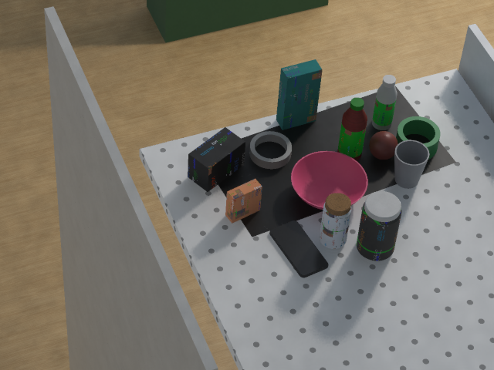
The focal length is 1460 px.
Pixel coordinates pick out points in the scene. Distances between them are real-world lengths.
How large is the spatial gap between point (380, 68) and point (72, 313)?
67.84 inches

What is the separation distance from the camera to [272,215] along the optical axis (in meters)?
3.275

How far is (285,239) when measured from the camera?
3221mm

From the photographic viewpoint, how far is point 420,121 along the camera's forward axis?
3.430 meters

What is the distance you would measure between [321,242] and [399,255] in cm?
17.4

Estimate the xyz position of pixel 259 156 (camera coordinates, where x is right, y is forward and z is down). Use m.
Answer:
(0.029, 3.357, -0.065)

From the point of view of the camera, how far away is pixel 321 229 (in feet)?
10.488

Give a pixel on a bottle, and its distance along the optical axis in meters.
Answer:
[353, 129], 3.312 meters

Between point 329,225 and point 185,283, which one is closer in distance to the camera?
point 329,225

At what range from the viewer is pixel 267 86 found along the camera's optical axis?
15.953 ft

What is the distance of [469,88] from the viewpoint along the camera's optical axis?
11.729ft

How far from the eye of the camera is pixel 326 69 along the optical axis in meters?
4.930

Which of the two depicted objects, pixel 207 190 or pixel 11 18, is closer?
pixel 207 190

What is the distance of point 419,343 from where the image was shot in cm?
306.5

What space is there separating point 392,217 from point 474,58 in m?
0.632

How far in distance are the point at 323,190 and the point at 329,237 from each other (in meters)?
0.173

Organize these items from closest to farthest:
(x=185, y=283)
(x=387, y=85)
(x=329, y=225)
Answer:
(x=329, y=225) → (x=387, y=85) → (x=185, y=283)

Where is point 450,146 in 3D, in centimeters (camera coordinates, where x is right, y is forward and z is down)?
(47.9, 344.2, -9.0)

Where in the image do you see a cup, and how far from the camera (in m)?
(410, 163), 3.363 m
